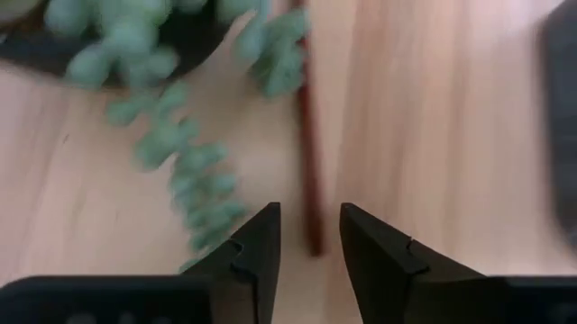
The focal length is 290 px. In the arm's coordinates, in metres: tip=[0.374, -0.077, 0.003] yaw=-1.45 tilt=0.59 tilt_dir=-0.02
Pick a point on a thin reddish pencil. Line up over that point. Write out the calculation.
Thin reddish pencil: pixel (308, 171)
Spot straight below the gripper: (309, 215)
Error right in the image ≈ -0.001 m
Error up in the image ≈ 0.018 m
Image right, in the arm's axes = (cos(yaw), sin(yaw)) = (cos(-1.45), sin(-1.45)) = (0.121, -0.993)
Image up, in the arm's axes = (-sin(yaw), cos(yaw)) = (0.993, 0.121)
Move = error right × image right + error up × image up = -0.001 × (0.121, -0.993) + 0.018 × (0.993, 0.121) = (0.018, 0.003) m
New position = tip + move = (0.374, -0.077) + (0.018, 0.003) = (0.392, -0.074) m
Distance to move = √(0.018² + 0.003²) = 0.018 m
Lined up to begin with (within 0.02 m)? 0.018 < 0.02, so yes
